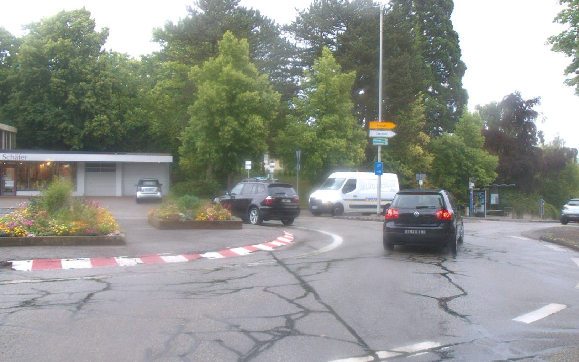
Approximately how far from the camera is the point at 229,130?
35.4m

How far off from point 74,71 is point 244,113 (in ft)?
90.2

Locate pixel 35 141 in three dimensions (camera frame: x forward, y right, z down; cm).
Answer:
(5827, -2560, -377)

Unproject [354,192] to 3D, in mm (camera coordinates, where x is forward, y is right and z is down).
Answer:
(31138, 3519, 593)

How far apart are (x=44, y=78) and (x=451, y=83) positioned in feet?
137

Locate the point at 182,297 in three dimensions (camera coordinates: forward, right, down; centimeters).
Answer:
(788, -146, 151)

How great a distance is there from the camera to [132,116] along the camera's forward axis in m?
59.6

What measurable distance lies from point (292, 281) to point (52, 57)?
5395cm

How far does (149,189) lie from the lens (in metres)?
38.2

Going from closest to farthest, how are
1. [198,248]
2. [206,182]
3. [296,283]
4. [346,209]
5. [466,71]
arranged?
[296,283]
[198,248]
[346,209]
[206,182]
[466,71]

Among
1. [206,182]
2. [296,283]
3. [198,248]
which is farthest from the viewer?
[206,182]

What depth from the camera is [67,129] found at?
184ft

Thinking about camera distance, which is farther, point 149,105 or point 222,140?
point 149,105

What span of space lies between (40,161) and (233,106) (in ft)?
49.9

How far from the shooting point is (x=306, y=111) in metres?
42.3

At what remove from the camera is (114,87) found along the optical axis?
60.8 metres

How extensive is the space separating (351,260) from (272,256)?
1737 millimetres

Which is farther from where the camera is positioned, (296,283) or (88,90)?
(88,90)

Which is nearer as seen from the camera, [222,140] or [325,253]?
[325,253]

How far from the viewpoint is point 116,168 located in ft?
148

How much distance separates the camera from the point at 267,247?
13.8 metres

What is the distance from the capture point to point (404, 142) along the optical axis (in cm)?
4549

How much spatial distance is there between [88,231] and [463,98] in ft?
172
